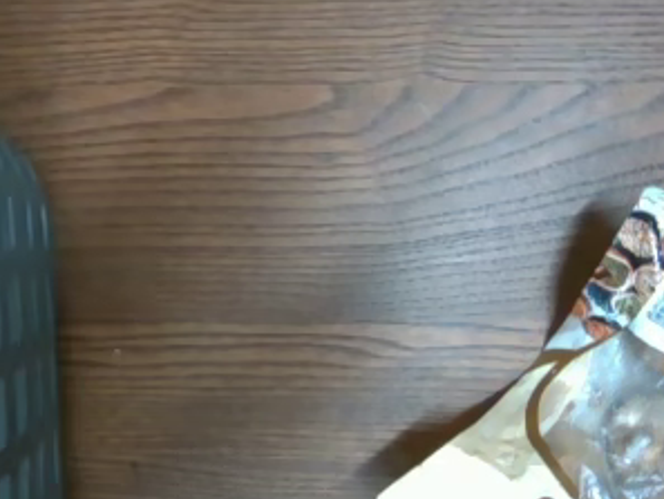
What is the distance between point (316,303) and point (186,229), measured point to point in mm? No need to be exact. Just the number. 77
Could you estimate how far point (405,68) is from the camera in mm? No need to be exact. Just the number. 375
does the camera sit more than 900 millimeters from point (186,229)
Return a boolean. False
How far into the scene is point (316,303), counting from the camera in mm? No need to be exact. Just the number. 375
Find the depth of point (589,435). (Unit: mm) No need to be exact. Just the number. 342
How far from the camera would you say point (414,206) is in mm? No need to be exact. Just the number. 375
